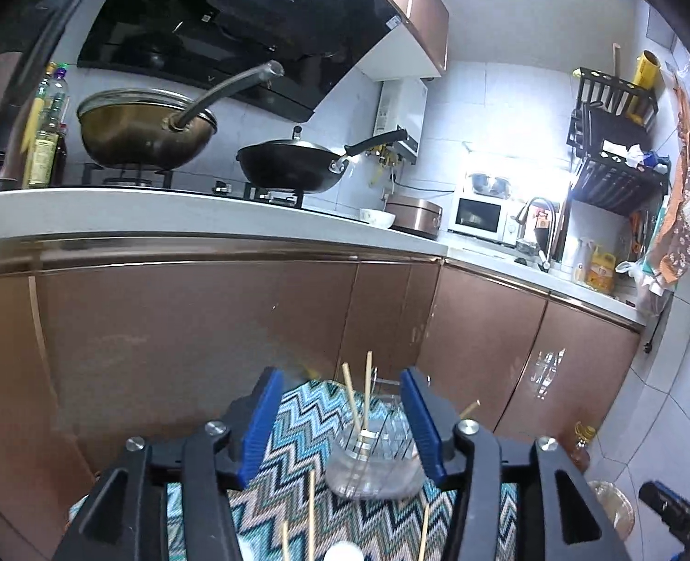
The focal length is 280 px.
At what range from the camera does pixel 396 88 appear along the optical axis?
50.37 inches

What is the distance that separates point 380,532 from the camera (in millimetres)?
242

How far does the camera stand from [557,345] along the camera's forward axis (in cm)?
81.0

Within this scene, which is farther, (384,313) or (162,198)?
(384,313)

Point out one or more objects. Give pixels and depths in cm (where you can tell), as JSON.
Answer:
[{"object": "clear wire utensil holder", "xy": [374, 459]}, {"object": "white counter", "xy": [161, 209], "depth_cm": 25.6}, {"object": "zigzag-patterned cloth", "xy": [309, 430], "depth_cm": 42.2}]

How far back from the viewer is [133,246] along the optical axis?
243mm

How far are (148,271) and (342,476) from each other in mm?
336

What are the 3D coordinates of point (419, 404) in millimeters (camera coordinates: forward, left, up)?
(93, -27, -45)

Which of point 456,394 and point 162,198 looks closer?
point 162,198

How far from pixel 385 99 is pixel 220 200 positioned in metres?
1.398

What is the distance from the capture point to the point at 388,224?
1.368 metres

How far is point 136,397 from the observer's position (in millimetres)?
270

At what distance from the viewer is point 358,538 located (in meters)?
0.231

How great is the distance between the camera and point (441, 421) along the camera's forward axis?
3.20 inches

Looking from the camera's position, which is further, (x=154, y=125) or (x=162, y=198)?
(x=154, y=125)

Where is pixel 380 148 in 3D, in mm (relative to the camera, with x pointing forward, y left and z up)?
(1418, -194, 718)

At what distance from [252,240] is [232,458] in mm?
342

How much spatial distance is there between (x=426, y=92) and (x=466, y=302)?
136.0 centimetres
